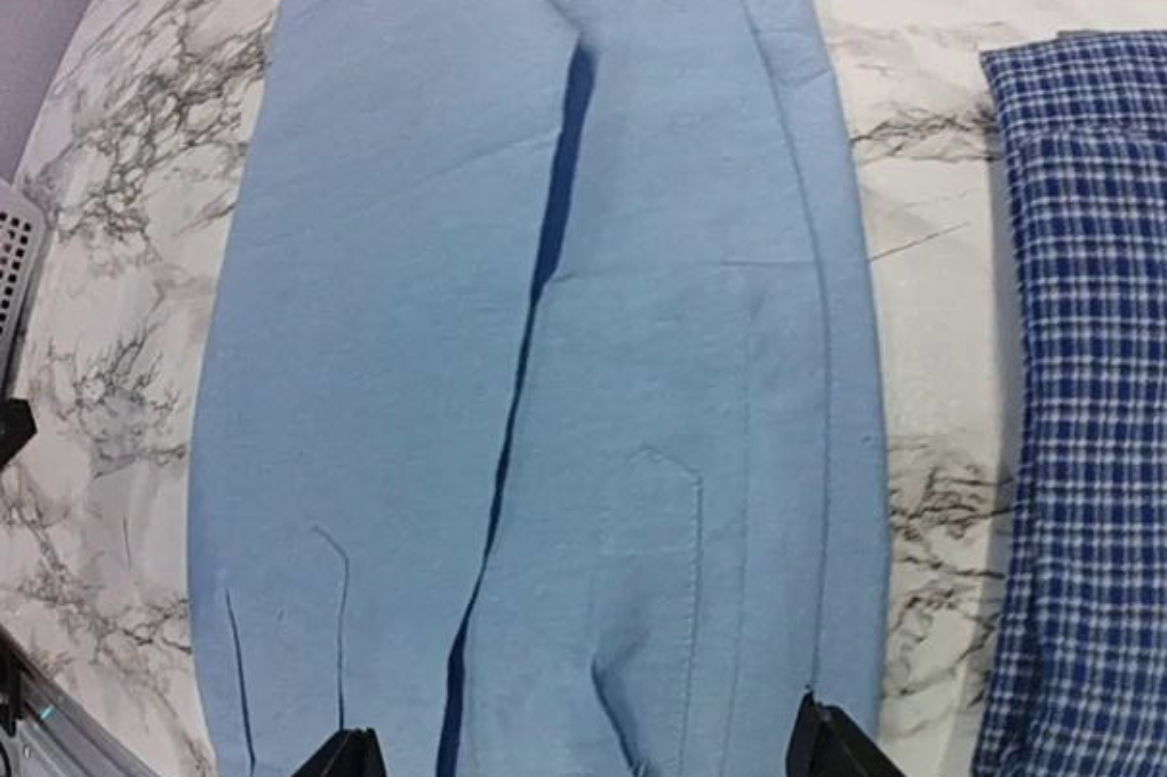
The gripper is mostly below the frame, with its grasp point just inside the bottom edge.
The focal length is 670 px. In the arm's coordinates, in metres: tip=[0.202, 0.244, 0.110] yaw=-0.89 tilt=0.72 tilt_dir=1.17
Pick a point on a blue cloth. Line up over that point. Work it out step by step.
Blue cloth: at (539, 454)
Where the gripper would land: (690, 661)
Offset right in the image ≈ -0.046 m
Offset up in the image ≈ 0.062 m
Image right, in the arm's axes = (cos(yaw), sin(yaw)) = (cos(-0.89), sin(-0.89)) = (0.629, -0.777)
Image up, in the arm's axes = (-sin(yaw), cos(yaw)) = (0.777, 0.629)
Move = offset right · image right + offset up · image up = -0.046 · (0.629, -0.777) + 0.062 · (0.777, 0.629) = (0.019, 0.075) m
Goal = tip + move = (0.202, 0.244) + (0.019, 0.075) = (0.221, 0.319) m
Distance to move = √(0.019² + 0.075²) = 0.077 m
Lined up before moving (within 0.02 m)? 0.077 ≥ 0.02, so no
